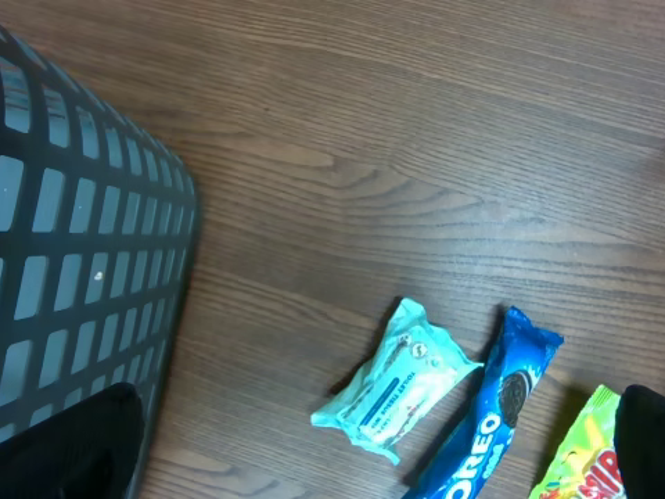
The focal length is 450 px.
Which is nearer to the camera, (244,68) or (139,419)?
(139,419)

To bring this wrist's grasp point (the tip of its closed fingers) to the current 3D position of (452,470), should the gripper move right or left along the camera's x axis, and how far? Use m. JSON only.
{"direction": "right", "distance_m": 0.084}

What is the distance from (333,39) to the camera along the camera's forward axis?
39.2 cm

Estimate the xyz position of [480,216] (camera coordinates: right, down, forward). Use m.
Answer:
(0.126, -0.028, 0.373)

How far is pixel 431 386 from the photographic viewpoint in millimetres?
344

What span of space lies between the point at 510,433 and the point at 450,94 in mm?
280

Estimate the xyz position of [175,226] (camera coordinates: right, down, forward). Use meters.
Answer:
(-0.114, -0.017, 0.341)

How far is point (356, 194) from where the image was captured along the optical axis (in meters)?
0.39

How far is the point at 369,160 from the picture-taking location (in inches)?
15.22

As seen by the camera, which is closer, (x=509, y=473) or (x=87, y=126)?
(x=87, y=126)

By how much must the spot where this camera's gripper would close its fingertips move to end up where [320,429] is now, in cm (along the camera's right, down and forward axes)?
(-1.7, 12.2, 29.7)

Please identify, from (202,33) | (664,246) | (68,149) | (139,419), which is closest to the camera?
(139,419)

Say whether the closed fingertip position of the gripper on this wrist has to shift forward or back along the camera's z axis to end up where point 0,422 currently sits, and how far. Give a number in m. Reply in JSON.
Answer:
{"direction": "forward", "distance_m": 0.110}

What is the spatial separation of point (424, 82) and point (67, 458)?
37.3cm

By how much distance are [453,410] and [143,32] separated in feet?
1.41

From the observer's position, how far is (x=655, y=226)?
1.157 feet

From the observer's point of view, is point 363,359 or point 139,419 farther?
point 363,359

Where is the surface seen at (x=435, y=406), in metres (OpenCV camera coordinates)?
(0.089, 0.135, 0.379)

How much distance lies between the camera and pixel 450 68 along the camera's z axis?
0.38 m

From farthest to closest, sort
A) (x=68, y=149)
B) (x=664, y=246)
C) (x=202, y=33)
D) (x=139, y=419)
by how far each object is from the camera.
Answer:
(x=202, y=33) → (x=664, y=246) → (x=68, y=149) → (x=139, y=419)

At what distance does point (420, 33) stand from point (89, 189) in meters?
0.29

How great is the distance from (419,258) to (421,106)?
0.13m

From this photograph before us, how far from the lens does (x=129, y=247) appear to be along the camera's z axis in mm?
279

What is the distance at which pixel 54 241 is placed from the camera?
0.21 m

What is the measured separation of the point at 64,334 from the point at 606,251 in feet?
1.26

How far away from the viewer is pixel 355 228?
1.272ft

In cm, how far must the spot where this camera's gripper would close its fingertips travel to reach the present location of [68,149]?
18.4
